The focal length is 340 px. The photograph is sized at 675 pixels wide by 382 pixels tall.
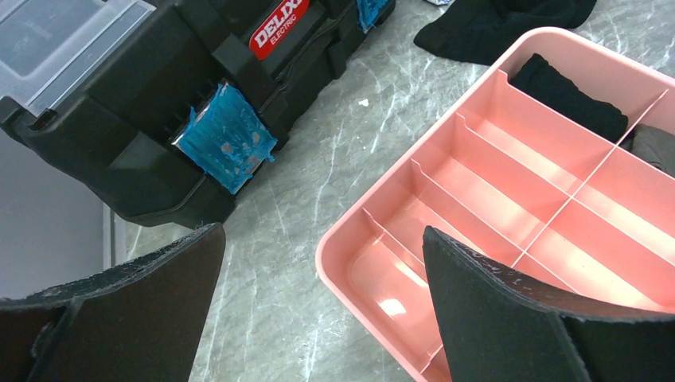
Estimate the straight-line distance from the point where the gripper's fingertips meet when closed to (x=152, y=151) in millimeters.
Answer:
166

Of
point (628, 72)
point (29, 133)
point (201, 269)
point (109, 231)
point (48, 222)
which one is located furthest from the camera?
point (109, 231)

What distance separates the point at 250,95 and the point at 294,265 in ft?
0.572

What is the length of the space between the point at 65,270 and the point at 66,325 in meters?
0.418

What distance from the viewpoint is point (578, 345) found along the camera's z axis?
5.4cm

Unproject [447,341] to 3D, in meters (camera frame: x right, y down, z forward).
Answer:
(0.038, 0.050, 0.116)

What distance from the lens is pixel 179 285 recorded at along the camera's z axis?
0.351 feet

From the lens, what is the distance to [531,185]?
295 millimetres

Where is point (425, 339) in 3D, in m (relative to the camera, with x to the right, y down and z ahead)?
(0.080, 0.132, 0.308)

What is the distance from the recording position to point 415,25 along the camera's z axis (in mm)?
447

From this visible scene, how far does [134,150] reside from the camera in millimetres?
239

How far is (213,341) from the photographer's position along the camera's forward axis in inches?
13.61

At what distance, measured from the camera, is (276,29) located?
0.968ft

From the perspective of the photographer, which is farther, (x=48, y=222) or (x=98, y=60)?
(x=48, y=222)

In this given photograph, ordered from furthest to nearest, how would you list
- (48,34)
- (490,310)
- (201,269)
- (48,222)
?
1. (48,222)
2. (48,34)
3. (201,269)
4. (490,310)

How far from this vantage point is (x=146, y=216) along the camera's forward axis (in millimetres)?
284

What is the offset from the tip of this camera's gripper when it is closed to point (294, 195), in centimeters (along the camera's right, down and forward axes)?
(-4.2, -1.5, 23.9)

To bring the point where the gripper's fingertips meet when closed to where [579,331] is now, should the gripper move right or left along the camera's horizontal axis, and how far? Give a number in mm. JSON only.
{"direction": "right", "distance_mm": 44}

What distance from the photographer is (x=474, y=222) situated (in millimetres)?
292

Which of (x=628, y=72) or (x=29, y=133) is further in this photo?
(x=628, y=72)

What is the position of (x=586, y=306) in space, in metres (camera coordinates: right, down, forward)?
(0.049, 0.022, 0.066)

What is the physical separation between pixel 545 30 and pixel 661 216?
0.627 ft

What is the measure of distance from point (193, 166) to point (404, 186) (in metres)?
0.185

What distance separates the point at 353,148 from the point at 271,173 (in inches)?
3.95

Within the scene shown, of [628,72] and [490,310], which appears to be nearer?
[490,310]

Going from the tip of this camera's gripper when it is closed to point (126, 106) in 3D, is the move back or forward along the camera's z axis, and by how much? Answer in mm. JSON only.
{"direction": "forward", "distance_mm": 80}

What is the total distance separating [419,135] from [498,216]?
12.1cm
